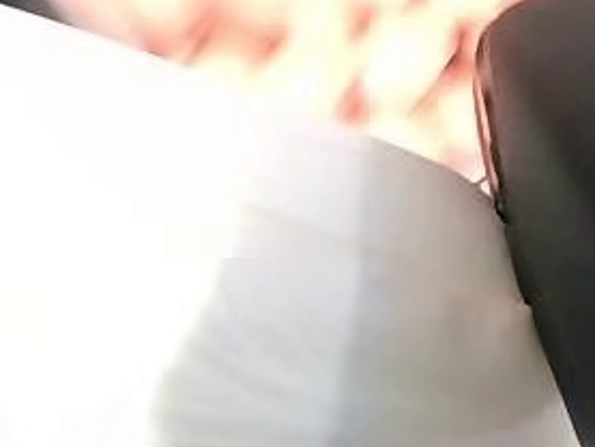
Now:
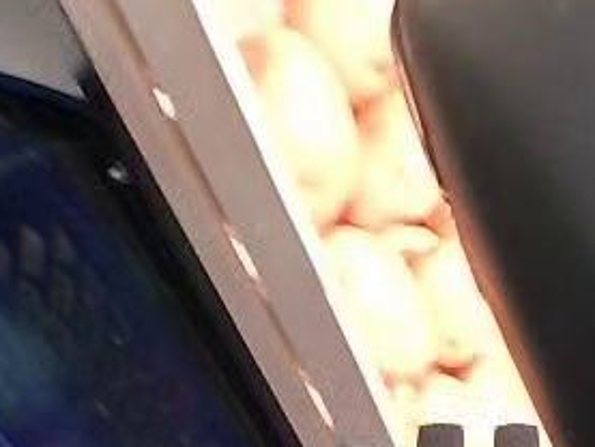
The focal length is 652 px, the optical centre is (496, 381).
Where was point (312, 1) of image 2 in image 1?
out of view
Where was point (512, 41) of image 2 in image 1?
moved
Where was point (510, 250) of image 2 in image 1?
on the gripper
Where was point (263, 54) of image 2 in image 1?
out of view
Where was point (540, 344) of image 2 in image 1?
on the gripper
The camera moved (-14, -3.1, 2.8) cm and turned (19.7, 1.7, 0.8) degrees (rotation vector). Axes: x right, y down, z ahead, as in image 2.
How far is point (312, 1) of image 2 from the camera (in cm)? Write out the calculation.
Match in image 1: out of view, so can't triangulate
Depth ≈ 28.2 cm
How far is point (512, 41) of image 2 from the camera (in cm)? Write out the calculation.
Match in image 1: it moved, so can't triangulate
Depth ≈ 7.5 cm
